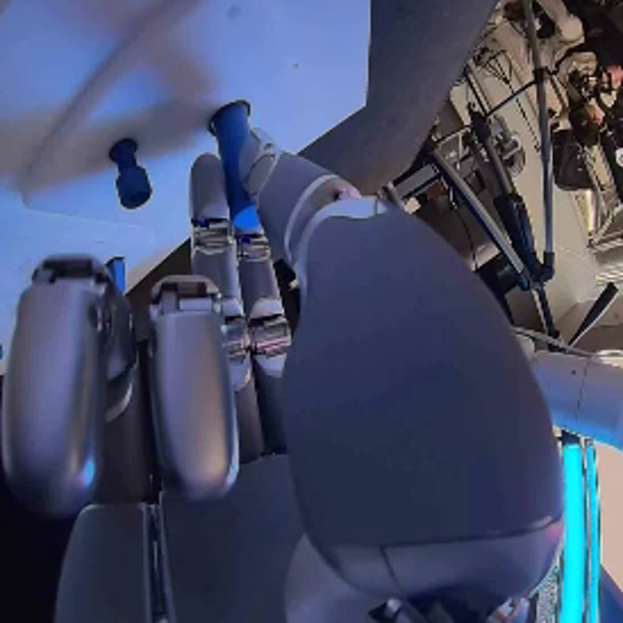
the blue peg seen at (230, 151) vs the surface at (521, 230) closest = blue peg seen at (230, 151)
measured depth of the surface at (57, 117) (centimetres) = 7.4
lens-to-surface at (364, 39) distance (centimetres) = 14.4
the surface at (55, 96) distance from viewpoint (centimetres) = 6.8
proximity winner the surface at (180, 194) vs the surface at (67, 201) = surface at (67, 201)
the surface at (87, 153) z-depth (centimetres) = 9.3
est. distance the surface at (521, 230) to the surface at (87, 153) (centimetres) = 73.6
